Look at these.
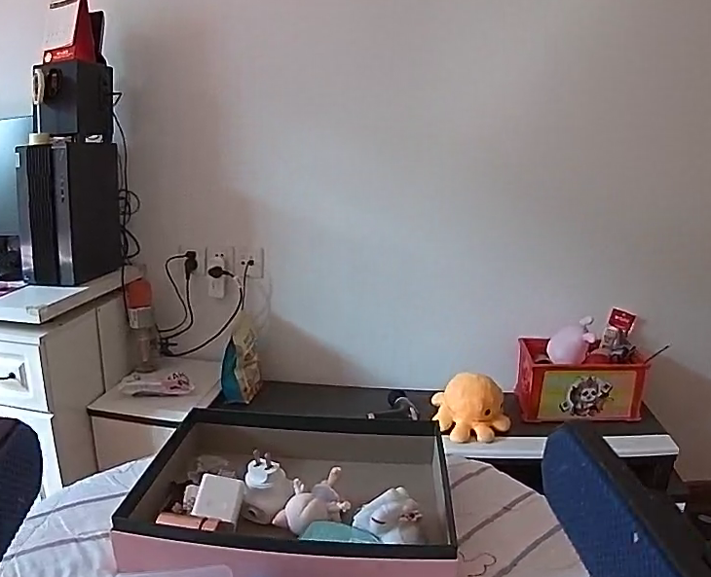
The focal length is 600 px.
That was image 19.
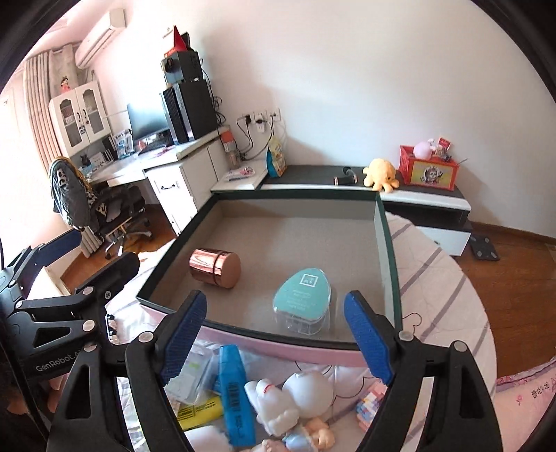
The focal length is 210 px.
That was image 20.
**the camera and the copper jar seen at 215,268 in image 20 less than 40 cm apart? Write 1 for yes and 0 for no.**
1

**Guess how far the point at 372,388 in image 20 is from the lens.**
15 cm

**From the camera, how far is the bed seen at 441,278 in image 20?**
21 cm

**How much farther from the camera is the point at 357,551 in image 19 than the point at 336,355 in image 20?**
28 cm

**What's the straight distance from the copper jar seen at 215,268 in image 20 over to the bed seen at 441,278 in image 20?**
29 cm

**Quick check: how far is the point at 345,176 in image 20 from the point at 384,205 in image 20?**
25 cm

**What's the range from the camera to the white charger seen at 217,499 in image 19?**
50 cm

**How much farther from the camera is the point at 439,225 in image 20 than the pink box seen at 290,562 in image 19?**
42 cm

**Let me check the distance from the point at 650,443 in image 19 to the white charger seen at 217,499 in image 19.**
120 cm

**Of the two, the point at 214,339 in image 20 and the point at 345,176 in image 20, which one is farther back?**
The point at 345,176 in image 20

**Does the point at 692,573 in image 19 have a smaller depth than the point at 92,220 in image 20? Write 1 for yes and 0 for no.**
1

